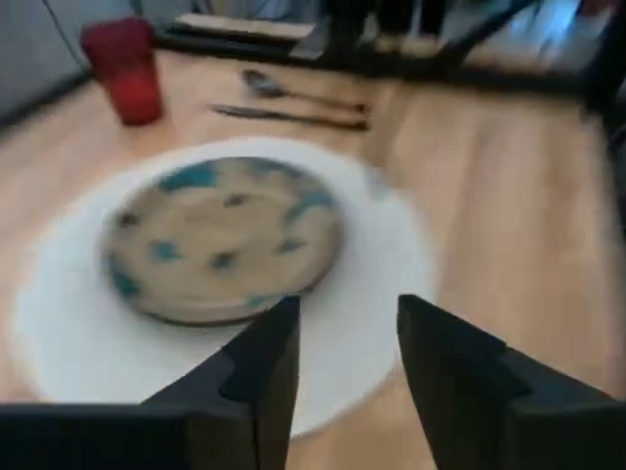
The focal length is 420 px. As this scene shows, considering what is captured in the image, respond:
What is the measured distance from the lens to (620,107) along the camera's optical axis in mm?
575

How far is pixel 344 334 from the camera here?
13.08 inches

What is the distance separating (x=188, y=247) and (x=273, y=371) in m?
0.344

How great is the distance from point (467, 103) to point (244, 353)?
62.4 centimetres

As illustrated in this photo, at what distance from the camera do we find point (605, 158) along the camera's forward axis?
0.515m

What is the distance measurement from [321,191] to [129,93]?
11.86 inches

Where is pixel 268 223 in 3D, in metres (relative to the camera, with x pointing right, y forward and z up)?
(-0.044, 0.413, 0.011)

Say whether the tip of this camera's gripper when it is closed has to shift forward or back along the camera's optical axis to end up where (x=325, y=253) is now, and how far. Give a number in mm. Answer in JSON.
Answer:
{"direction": "forward", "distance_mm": 260}

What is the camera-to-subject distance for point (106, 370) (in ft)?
1.026

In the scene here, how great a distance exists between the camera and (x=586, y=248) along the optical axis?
0.406 meters

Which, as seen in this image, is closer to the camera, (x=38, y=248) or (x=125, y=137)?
(x=38, y=248)

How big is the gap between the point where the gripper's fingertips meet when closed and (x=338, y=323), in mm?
236

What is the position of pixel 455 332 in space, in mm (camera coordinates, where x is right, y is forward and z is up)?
(27, 80, -19)

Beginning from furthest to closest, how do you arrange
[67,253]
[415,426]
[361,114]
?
[361,114] > [67,253] > [415,426]

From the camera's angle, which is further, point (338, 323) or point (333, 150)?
point (333, 150)

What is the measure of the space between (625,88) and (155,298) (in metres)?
0.658

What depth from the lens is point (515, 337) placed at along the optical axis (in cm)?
33.3

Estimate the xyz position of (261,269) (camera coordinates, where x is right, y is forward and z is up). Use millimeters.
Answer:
(-45, 371, -30)

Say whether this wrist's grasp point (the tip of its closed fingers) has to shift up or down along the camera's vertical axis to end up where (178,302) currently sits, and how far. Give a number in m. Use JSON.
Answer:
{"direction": "down", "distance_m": 0.034}

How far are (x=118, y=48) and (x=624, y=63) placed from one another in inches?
24.10

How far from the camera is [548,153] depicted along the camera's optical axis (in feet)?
1.713

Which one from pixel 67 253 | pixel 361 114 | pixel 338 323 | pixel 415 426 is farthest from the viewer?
pixel 361 114

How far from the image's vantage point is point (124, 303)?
32.7cm

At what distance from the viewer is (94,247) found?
404 mm

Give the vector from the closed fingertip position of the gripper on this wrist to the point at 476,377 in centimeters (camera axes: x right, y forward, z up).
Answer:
(1.5, -4.3, -0.2)

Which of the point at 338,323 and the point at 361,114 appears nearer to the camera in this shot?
the point at 338,323

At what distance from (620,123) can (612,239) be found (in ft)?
0.815
